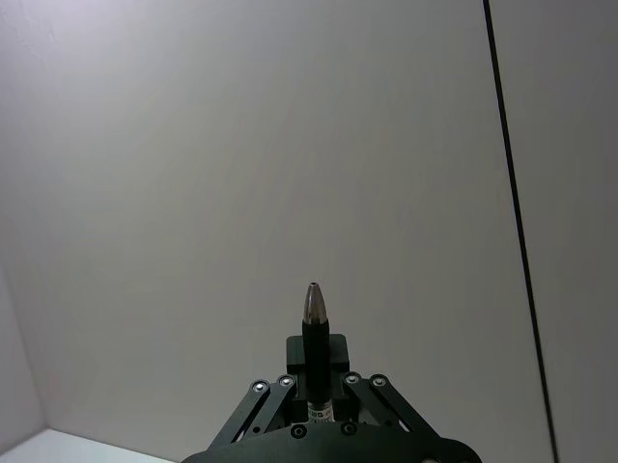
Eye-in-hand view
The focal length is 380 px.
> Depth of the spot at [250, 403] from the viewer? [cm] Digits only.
13.9
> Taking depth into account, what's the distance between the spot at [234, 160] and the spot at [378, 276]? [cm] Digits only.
21.5
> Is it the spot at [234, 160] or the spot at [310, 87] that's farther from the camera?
spot at [234, 160]
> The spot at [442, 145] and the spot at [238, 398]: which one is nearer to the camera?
spot at [442, 145]
